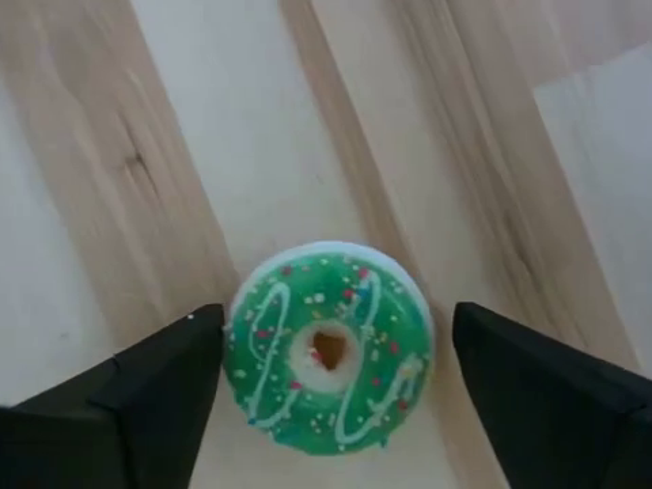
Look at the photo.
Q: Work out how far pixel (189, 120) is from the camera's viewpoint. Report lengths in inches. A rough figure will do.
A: Approximately 3 inches.
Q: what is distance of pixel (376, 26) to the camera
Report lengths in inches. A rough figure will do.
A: Approximately 3 inches.
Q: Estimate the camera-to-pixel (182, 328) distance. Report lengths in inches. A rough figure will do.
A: Approximately 3 inches.
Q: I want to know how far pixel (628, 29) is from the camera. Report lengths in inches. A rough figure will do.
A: Approximately 4 inches.
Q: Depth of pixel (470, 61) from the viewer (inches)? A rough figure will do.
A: Approximately 3 inches.
